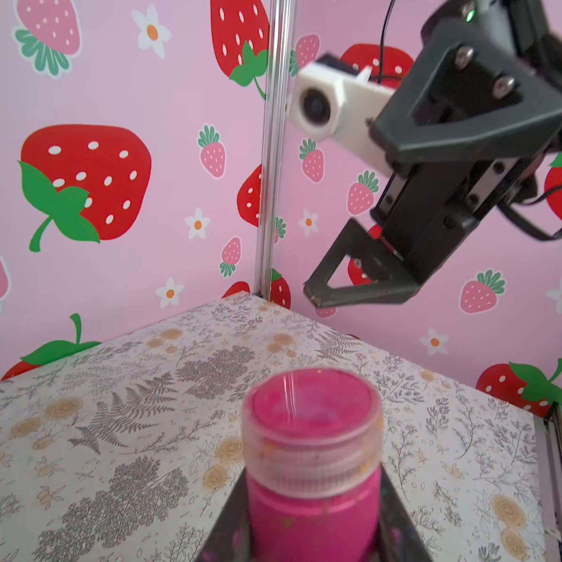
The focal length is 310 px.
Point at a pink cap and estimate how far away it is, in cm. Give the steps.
Location: (292, 447)
Edge pixels: (242, 433), (381, 433)
Apparent size = 381 - 242 = 139 px
True size: about 3.1 cm
Distance = focal length * true size / apparent size = 310 * 3.1 / 139 = 6.9 cm
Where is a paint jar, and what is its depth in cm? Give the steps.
Location: (301, 523)
Edge pixels: (246, 465), (380, 465)
Apparent size = 380 - 246 = 134 px
True size: about 3.0 cm
Distance = focal length * true size / apparent size = 310 * 3.0 / 134 = 6.9 cm
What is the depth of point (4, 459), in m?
0.365
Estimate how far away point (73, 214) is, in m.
0.493
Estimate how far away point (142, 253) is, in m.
0.608
